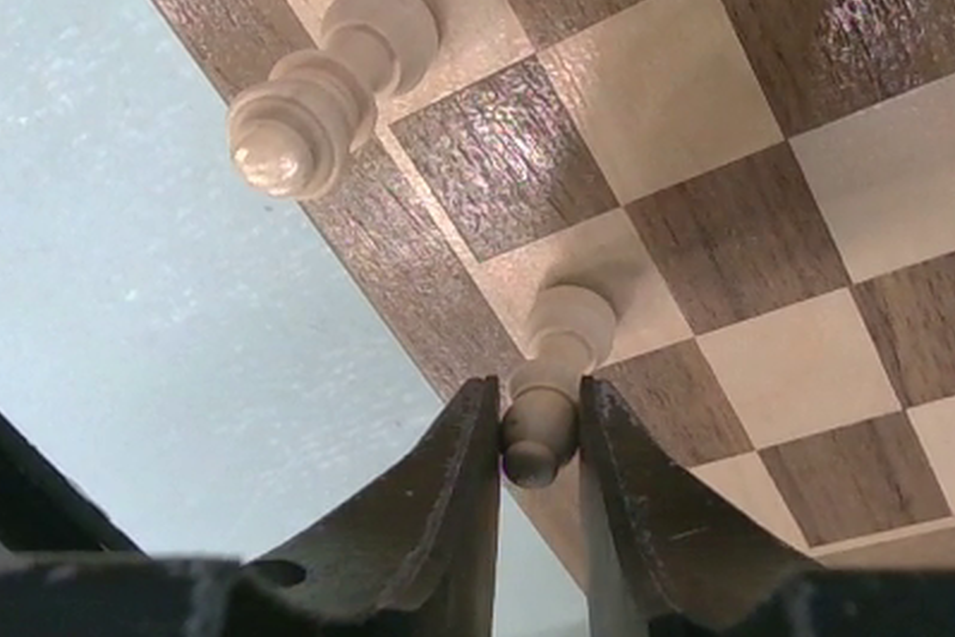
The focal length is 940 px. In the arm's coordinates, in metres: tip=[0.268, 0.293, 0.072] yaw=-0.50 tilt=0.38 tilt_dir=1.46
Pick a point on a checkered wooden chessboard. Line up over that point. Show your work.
Checkered wooden chessboard: at (874, 53)
Where the gripper would land: (538, 393)
Error right in the picture ≈ 0.048 m
Error up in the picture ≈ 0.049 m
Picture right, in the arm's axes = (cos(yaw), sin(yaw)) = (cos(-0.50), sin(-0.50)) = (0.878, -0.479)
Picture up, in the arm's axes = (-sin(yaw), cos(yaw)) = (0.479, 0.878)
Move = error right × picture right + error up × picture up = 0.048 × (0.878, -0.479) + 0.049 × (0.479, 0.878) = (0.066, 0.020) m
Target = tip + move = (0.268, 0.293) + (0.066, 0.020) = (0.334, 0.313) m
Distance to move = √(0.066² + 0.020²) = 0.069 m
Already lined up (within 0.02 m)? 0.069 ≥ 0.02, so no
